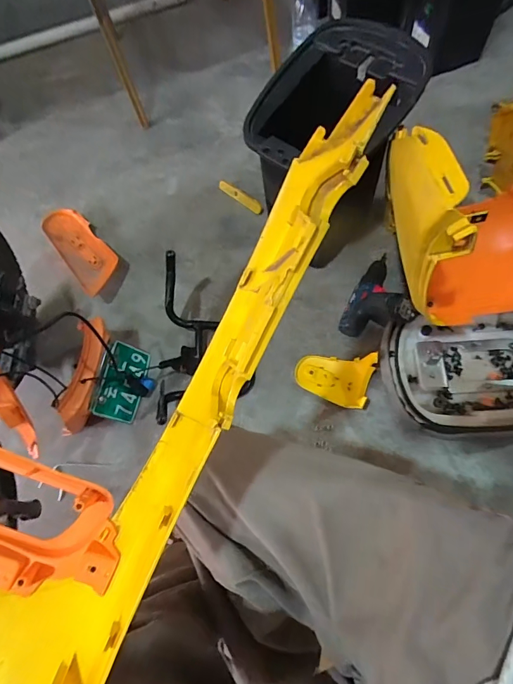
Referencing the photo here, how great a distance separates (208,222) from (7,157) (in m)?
0.703

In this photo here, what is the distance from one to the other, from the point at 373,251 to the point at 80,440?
0.804m

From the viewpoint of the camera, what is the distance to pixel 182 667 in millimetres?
337

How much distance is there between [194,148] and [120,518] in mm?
1122

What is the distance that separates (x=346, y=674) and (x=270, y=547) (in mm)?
146

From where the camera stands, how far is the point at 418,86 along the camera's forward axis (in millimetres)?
640

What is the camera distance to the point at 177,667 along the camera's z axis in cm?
33.4

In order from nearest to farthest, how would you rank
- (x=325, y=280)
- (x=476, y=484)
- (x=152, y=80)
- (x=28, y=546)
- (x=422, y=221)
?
(x=28, y=546)
(x=422, y=221)
(x=476, y=484)
(x=325, y=280)
(x=152, y=80)

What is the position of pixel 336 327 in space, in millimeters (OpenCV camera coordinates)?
(182, -32, 884)

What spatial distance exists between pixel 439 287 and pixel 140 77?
103.7cm

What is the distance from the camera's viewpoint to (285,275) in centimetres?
21.5

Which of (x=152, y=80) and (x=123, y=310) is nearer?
(x=123, y=310)

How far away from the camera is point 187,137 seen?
3.883 feet

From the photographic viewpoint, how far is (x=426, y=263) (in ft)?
1.594

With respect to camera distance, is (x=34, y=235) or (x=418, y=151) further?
(x=34, y=235)

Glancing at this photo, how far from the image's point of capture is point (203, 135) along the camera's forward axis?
1.196 meters

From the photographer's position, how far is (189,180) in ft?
3.658

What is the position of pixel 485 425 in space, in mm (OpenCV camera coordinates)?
(394, 143, 670)

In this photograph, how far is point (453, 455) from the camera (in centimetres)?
74.4

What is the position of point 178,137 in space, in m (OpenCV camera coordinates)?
(-0.236, -0.623, 1.186)

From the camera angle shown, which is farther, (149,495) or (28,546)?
(28,546)

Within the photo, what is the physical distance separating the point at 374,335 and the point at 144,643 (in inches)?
26.99

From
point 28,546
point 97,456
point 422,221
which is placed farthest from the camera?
point 97,456
